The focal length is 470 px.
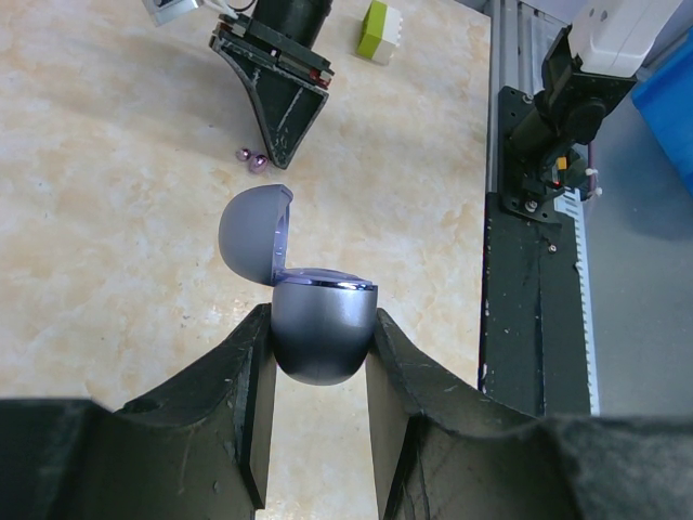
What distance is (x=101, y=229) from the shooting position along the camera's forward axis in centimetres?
36.6

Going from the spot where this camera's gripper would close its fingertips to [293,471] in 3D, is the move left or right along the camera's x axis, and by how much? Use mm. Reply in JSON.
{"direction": "left", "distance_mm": 31}

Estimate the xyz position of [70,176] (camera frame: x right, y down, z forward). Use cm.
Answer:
(-23.0, -7.0, 37.5)

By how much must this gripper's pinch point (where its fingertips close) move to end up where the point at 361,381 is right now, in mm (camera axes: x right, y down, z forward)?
(21, 83, 244)

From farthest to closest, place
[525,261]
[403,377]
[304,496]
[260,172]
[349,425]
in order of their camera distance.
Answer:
[525,261] → [260,172] → [349,425] → [304,496] → [403,377]

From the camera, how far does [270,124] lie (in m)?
0.41

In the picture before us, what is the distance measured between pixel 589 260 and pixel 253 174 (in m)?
0.39

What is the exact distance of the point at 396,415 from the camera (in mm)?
67

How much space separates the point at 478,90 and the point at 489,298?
0.965 ft

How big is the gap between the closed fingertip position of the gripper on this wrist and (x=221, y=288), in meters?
0.25

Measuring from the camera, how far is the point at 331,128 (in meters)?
0.50

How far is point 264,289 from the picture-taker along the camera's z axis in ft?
1.30

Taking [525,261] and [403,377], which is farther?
[525,261]

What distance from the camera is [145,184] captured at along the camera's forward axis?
396 millimetres

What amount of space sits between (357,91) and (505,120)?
195mm

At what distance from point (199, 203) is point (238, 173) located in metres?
0.05

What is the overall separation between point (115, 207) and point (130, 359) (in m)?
0.13

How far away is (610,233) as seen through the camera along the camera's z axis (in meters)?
0.58

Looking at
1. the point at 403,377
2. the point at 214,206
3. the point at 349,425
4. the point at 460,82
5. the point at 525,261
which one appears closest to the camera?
the point at 403,377

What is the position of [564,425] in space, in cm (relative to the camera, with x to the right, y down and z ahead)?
(1.6, 1.2, 3.4)

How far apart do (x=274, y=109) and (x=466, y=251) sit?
240 mm

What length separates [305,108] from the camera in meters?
0.41

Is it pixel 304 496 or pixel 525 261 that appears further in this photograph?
pixel 525 261

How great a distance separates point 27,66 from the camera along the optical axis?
15.82 inches

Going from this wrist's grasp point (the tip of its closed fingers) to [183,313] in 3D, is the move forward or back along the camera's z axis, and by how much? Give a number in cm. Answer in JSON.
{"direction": "forward", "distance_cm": 21.5}

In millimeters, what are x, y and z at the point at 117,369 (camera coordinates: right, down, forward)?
(-167, 80, 330)

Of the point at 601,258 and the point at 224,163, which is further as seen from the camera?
the point at 601,258
